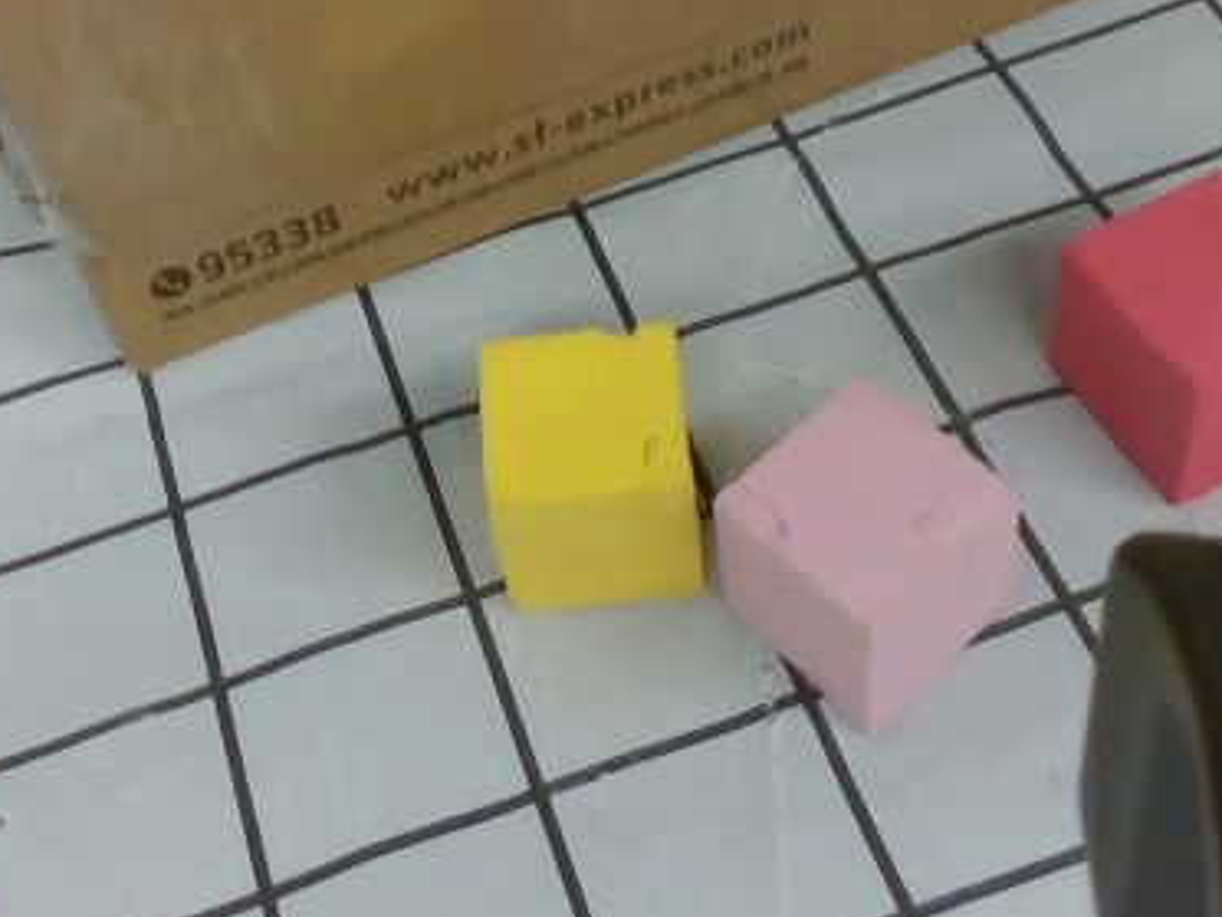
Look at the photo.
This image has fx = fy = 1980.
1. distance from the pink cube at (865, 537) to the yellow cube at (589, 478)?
4.7 cm
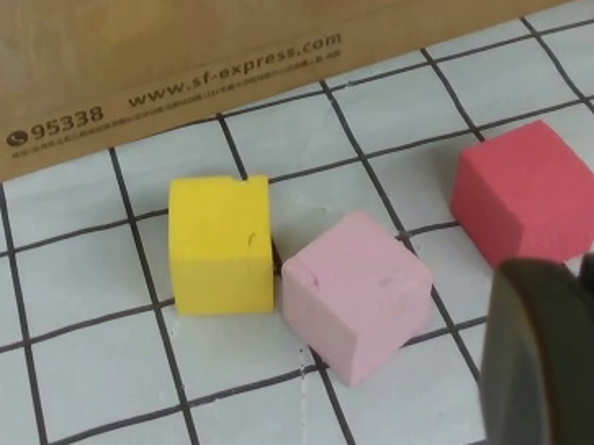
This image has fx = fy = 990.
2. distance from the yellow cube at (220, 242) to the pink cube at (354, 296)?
4.9 cm
